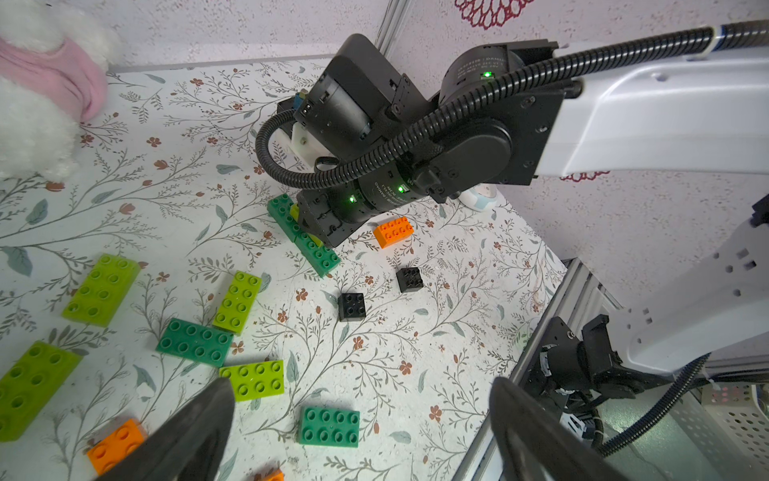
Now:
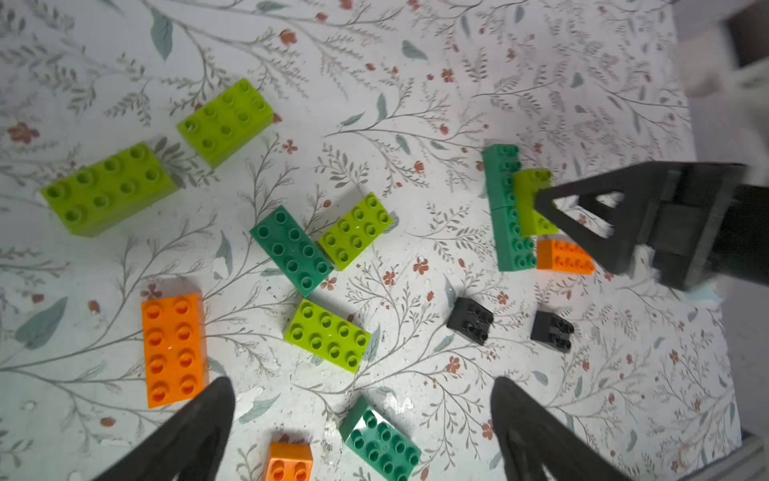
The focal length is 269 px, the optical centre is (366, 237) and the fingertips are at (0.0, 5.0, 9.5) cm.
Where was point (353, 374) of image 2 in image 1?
[288, 396]
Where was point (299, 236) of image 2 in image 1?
[196, 329]
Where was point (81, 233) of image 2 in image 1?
[9, 438]
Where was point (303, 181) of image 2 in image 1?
[184, 293]
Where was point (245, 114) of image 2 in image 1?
[115, 276]
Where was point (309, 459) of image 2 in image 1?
[279, 472]
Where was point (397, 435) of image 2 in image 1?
[336, 412]
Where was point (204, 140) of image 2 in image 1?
[89, 311]
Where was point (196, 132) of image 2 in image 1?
[80, 309]
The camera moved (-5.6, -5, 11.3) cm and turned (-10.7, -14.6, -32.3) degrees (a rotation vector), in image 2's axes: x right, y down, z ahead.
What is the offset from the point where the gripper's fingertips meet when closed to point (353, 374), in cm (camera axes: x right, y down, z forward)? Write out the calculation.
In image 1: (288, 396)
Lens distortion: small
Corrected for the turn = (288, 396) rotated by (10.7, 14.6, 32.3) degrees = (309, 290)
Shift in y = 290 − 374 = -84 px
Pixels from centre = 290 − 237 = 53 px
Depth = (focal length × move down − pixels from centre × move ahead) ÷ shift = (269 × (-5) − 53 × 11.3) ÷ (-84) = (-1345 − 598.9) ÷ (-84) = -1943.9 ÷ (-84) = 23.1 cm
Right of the camera ≈ -1.0 cm
Down from the camera ≈ 11.0 cm
From the fingertips = (right, down, depth) − fingertips = (-1.0, 11.0, 23.1) − (0.0, 5.0, 9.5) = (-1.0, 6.0, 13.6) cm
Between the fingers? no
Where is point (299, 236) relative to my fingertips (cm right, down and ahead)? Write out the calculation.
In image 1: (196, 329)
Lens distortion: small, but non-square pixels can throw off triangulation
Depth by eye ≈ 20.7 cm
Right of the camera = (x − centre x) × depth ÷ focal length = (299 − 366) × 20.7 ÷ 269 = -5.2 cm
Down from the camera = (y − centre y) × depth ÷ focal length = (236 − 237) × 20.7 ÷ 269 = -0.1 cm
From the fingertips = (right, down, depth) − fingertips = (-5.2, -0.1, 20.7) − (0.0, 5.0, 9.5) = (-5.2, -5.1, 11.2) cm
Between the fingers? no
